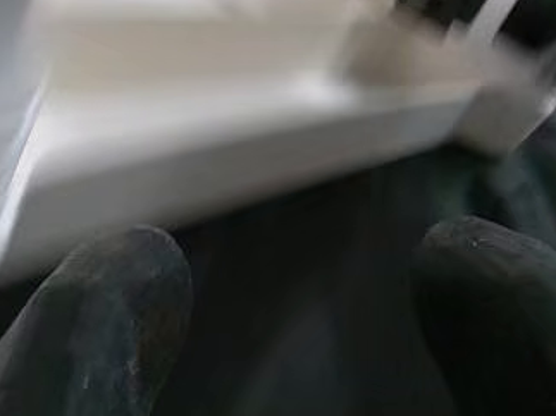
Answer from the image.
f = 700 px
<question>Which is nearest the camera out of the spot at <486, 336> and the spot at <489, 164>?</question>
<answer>The spot at <486, 336>, by the look of it.</answer>
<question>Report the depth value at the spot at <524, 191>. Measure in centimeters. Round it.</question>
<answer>The spot at <524, 191> sits about 35 cm away.</answer>
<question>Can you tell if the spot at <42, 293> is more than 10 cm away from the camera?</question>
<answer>no</answer>
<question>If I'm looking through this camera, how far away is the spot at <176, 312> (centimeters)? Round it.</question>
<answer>9 cm, roughly.</answer>
